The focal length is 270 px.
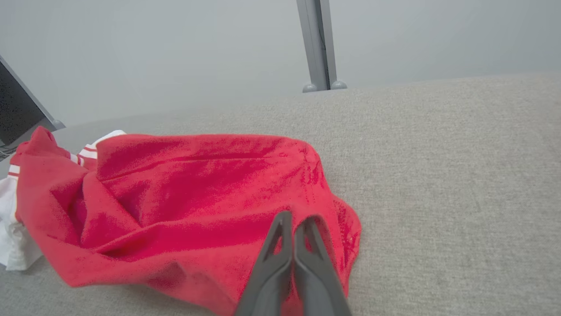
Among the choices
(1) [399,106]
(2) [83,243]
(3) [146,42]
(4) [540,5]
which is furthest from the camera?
(3) [146,42]

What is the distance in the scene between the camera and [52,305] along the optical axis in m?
0.19

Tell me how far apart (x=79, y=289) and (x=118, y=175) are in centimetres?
9.6

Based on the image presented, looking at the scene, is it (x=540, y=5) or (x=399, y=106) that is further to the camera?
(x=540, y=5)

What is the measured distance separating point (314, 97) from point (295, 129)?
0.09m

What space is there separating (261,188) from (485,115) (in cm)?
21.7

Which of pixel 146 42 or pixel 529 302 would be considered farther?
pixel 146 42

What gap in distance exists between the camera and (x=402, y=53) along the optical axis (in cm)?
61.7

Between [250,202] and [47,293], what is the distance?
0.18 meters

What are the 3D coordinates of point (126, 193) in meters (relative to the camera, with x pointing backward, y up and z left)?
(-0.179, -0.023, 0.101)

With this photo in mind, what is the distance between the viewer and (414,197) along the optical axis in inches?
7.33

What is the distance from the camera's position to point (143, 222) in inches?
6.91

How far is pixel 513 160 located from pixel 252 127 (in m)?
0.25

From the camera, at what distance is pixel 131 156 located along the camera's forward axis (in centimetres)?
18.2

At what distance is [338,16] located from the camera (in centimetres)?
60.9

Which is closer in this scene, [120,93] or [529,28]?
[529,28]

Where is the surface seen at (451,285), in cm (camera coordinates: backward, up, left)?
(-13.4, -6.7, -9.0)

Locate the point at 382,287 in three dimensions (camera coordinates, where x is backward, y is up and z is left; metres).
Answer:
(-0.142, -0.071, -0.056)

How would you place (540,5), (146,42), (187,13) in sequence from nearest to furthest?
(540,5)
(187,13)
(146,42)

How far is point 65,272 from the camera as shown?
141 mm

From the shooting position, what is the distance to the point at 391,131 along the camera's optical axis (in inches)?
10.13

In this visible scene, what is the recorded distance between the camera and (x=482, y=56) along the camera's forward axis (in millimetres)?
574

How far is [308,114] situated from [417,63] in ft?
1.39
